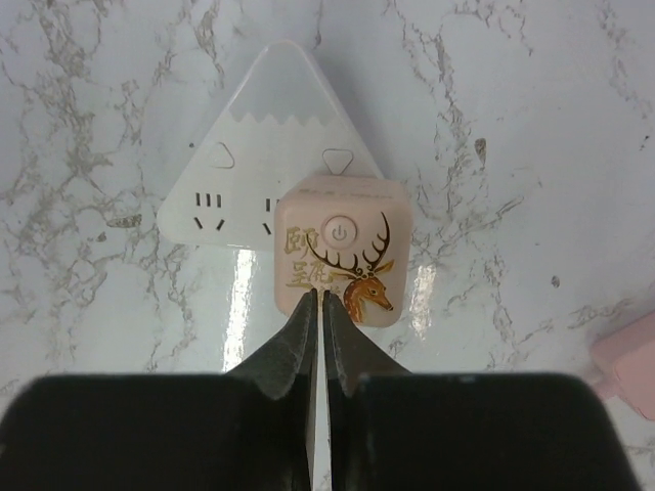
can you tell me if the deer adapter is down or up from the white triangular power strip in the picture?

down

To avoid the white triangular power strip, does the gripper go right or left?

right

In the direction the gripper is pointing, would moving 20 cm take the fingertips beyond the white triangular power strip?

yes

